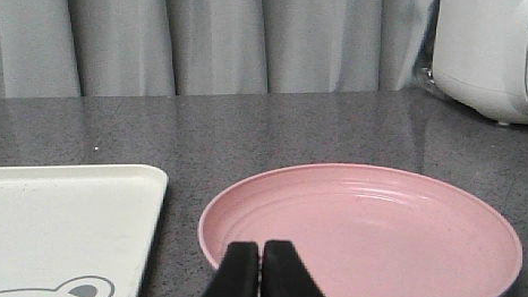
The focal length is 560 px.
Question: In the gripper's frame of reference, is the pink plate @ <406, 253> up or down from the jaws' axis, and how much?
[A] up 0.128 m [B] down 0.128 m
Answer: [B]

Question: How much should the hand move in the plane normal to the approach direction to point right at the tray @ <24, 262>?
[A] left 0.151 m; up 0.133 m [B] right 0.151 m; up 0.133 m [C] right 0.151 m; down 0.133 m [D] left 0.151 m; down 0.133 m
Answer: [D]

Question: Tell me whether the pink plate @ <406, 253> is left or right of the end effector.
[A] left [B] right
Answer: [B]

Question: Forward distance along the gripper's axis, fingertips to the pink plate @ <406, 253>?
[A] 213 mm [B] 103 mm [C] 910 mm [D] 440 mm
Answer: [A]

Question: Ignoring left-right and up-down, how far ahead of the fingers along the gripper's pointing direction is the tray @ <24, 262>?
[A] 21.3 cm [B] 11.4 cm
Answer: [A]

